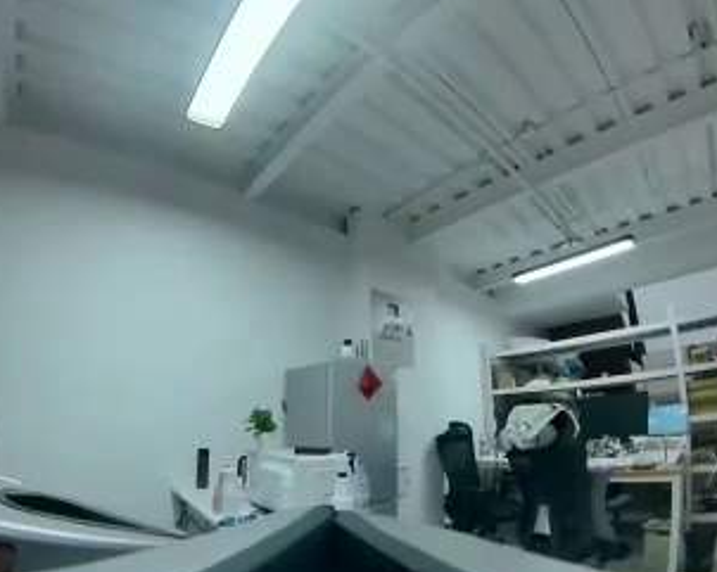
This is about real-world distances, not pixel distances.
From pixel x=32, y=302, how far is pixel x=27, y=532? Roughly is fine. -> They're about 7 feet apart.
Camera distance of pixel x=105, y=411? Roughly is fine. -> About 5 feet.
Depth estimate for pixel x=117, y=155, please. Roughly is fine. -> Estimated at 6 feet.
Which of these two is further from the camera: pixel x=32, y=302, pixel x=181, y=62? -> Looks like pixel x=181, y=62.
I need to know: is pixel x=461, y=79 nearer the camera than pixel x=27, y=532 is? (yes/no) -> No.
